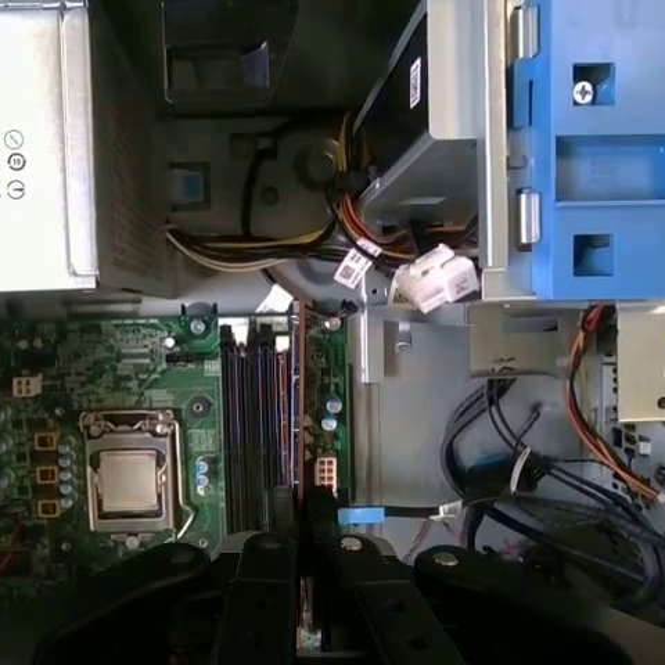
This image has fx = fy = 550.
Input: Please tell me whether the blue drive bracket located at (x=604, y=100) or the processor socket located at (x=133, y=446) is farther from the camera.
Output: the processor socket
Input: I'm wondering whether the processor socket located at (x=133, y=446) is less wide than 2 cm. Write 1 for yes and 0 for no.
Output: 0
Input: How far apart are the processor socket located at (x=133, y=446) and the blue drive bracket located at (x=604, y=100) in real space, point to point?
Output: 24.8 cm
